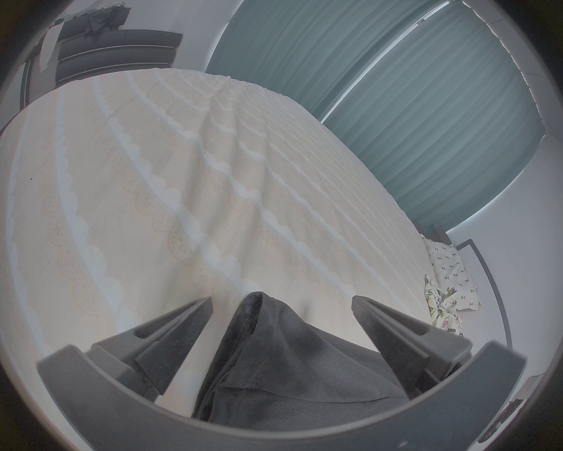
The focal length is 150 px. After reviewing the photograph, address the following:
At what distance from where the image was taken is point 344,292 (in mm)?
176

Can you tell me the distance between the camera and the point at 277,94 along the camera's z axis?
72.1cm

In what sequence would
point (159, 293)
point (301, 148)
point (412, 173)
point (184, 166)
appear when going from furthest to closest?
point (412, 173) → point (301, 148) → point (184, 166) → point (159, 293)

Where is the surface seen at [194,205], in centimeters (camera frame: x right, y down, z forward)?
(-7.7, -1.8, 12.4)

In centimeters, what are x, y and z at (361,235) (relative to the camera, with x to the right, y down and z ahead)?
(16.4, 2.0, 28.7)

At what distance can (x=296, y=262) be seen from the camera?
6.23 inches

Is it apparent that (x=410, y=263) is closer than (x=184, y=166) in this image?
No

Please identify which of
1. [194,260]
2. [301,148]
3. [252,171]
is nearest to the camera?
[194,260]

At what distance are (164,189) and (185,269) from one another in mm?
76

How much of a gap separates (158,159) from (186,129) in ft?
0.252

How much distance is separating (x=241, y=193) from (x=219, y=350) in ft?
0.472

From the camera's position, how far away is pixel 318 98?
3.628 feet

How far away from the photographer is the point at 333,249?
208 mm

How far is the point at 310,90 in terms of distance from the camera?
1.085m

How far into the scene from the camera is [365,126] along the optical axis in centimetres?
109.5

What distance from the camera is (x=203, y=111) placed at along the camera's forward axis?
0.209m

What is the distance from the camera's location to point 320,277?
16.7 cm

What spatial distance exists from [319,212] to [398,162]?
1.484m

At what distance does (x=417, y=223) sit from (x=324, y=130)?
4.748 ft

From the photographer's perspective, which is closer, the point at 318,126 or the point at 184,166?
the point at 184,166

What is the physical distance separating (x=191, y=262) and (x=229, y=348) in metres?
0.065

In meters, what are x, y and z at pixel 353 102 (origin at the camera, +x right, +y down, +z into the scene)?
(0.628, -1.064, 1.012)

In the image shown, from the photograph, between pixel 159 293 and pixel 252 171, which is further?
pixel 252 171
